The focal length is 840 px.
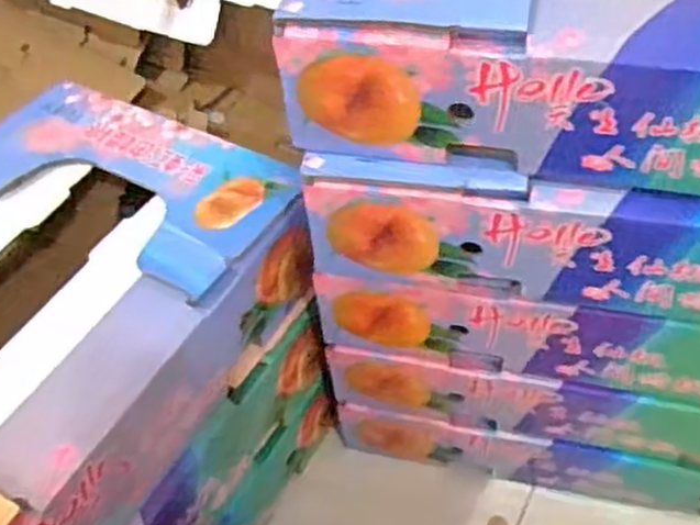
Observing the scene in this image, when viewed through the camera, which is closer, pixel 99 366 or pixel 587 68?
pixel 587 68

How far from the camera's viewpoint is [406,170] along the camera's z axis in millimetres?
472

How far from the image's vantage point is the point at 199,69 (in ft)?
3.704

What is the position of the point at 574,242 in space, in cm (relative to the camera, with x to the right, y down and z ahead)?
(12.7, -1.3, 47.5)

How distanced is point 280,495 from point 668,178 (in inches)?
17.59

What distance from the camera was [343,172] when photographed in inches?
18.83

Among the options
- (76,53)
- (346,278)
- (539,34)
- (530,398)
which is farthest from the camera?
(76,53)

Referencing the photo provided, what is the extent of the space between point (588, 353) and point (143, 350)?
28.5cm

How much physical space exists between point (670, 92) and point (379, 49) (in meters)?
0.144

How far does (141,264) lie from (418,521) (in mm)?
340

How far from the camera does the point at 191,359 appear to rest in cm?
53.2

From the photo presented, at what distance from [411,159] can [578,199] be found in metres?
0.095

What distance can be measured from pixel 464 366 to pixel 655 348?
13.7 cm

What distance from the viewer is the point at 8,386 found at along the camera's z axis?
0.507 m

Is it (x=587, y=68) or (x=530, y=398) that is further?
(x=530, y=398)

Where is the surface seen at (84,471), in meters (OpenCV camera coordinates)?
(-0.142, 0.109, 0.478)

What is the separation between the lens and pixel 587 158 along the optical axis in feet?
1.444

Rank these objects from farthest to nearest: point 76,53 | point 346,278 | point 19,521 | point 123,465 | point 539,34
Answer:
1. point 76,53
2. point 346,278
3. point 123,465
4. point 19,521
5. point 539,34

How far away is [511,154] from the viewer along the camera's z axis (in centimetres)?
45.1

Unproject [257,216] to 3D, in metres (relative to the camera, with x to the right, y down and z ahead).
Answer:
(-0.061, -0.032, 0.565)

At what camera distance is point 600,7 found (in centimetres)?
40.3

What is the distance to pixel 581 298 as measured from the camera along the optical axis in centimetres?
51.6
